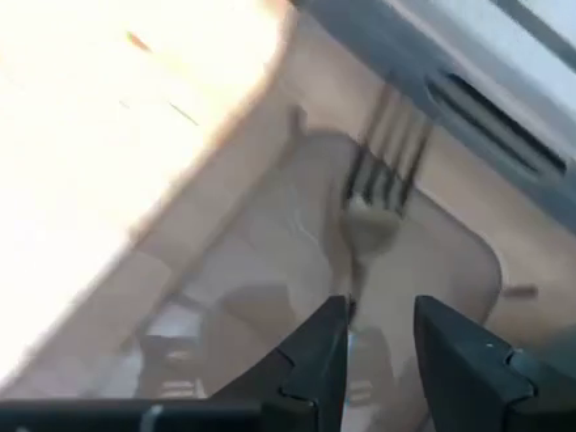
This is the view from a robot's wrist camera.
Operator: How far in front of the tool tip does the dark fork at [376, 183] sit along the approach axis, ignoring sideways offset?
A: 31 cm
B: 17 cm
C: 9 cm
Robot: C
